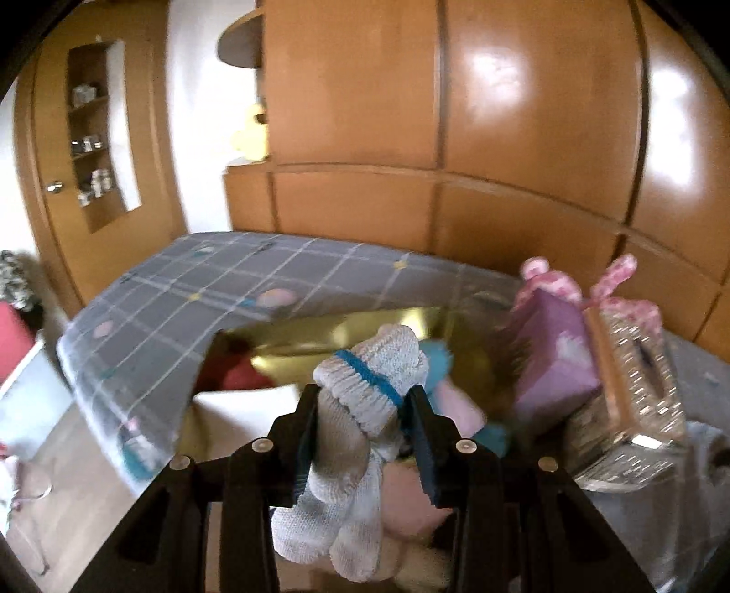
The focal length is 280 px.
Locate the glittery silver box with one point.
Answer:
(634, 392)

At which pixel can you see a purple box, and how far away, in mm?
(552, 351), 181 mm

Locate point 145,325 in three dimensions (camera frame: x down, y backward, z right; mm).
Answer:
(12, -382, -378)

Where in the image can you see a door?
(50, 187)

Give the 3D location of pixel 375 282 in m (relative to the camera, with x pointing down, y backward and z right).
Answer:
(-0.058, -0.452, 0.021)

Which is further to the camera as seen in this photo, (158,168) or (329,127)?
(158,168)

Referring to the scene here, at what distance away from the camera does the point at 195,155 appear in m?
1.207

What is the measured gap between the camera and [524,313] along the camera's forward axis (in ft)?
0.871

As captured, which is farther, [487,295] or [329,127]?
[329,127]

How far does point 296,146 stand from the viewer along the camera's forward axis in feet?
1.704

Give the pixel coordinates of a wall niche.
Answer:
[96, 137]

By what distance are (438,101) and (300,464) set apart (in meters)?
0.533

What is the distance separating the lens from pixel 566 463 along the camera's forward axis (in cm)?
17.2

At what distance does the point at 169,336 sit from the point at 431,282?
0.431 metres

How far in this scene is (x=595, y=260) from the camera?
1.303ft

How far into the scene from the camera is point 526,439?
0.590 feet

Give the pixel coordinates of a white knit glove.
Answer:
(365, 411)

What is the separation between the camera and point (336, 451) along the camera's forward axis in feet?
0.319

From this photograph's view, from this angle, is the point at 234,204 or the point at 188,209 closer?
the point at 234,204

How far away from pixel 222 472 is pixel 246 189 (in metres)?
0.752

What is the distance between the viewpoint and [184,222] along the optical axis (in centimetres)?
156.4

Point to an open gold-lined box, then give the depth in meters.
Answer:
(347, 329), 0.322 meters

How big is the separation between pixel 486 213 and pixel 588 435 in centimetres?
41.9
